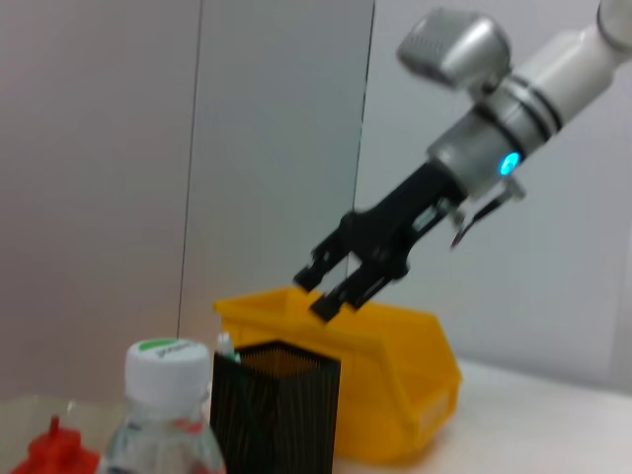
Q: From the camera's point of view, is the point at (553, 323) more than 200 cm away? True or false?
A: False.
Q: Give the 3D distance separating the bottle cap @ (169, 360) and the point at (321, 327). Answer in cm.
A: 31.1 cm.
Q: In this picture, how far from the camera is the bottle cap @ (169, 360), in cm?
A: 22.5 cm.
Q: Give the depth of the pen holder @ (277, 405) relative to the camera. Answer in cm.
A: 42.0 cm.
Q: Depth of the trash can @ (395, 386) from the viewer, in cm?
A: 50.6 cm.
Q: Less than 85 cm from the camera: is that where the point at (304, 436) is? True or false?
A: True.
